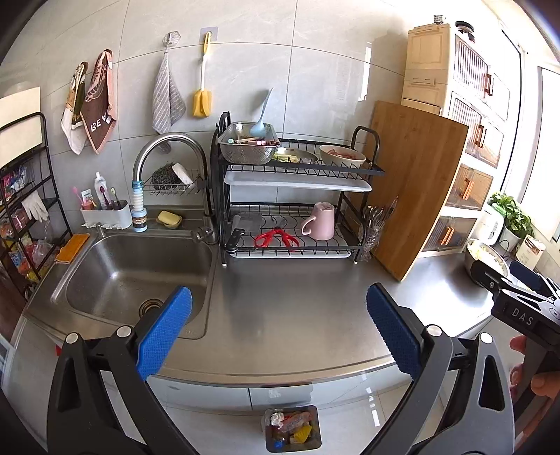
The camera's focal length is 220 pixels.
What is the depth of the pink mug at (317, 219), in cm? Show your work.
True span ≈ 11.9 cm
Edge pixels: (317, 202), (317, 240)
Span in the image = 240 − 202 = 38 px
Distance from the camera = focal length × true span ÷ span in the image = 220 × 11.9 ÷ 38 = 68.9 cm
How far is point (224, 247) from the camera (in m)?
0.55
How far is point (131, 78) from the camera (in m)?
0.46
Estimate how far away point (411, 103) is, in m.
0.51
